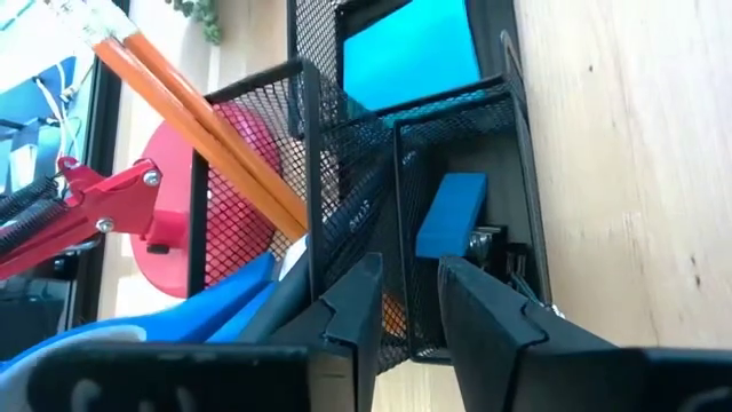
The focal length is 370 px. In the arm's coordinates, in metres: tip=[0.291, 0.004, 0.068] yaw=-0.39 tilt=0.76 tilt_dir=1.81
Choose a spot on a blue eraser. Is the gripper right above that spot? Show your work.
Blue eraser: at (450, 214)
Spot straight below the gripper: (472, 283)
Error right in the image ≈ -0.001 m
Error up in the image ≈ 0.029 m
Image right, in the arm's axes = (cos(yaw), sin(yaw)) = (cos(-0.39), sin(-0.39)) = (0.925, -0.380)
Image up, in the arm's axes = (-sin(yaw), cos(yaw)) = (0.380, 0.925)
Move = error right × image right + error up × image up = -0.001 × (0.925, -0.380) + 0.029 × (0.380, 0.925) = (0.010, 0.027) m
Target = tip + move = (0.291, 0.004) + (0.010, 0.027) = (0.301, 0.031) m
Length of the move = √(0.010² + 0.027²) = 0.029 m
Lined up (within 0.02 m)? 0.029 ≥ 0.02, so no
